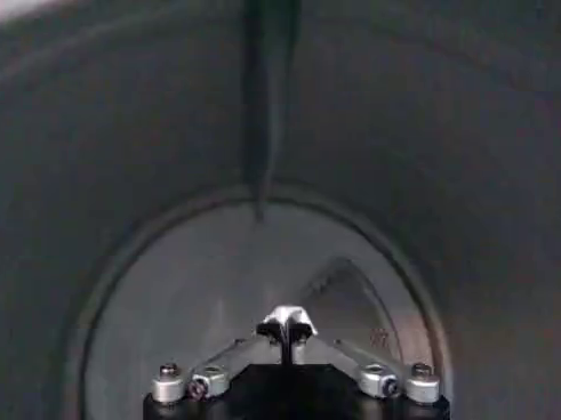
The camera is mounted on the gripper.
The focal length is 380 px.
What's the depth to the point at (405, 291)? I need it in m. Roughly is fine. approx. 0.68 meters
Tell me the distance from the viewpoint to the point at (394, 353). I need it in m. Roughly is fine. approx. 0.67 meters
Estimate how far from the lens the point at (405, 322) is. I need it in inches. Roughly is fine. approx. 27 inches
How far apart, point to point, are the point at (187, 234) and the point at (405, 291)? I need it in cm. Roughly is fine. approx. 40 centimeters
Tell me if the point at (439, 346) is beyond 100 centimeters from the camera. nope
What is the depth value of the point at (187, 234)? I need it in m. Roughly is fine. approx. 0.65 meters
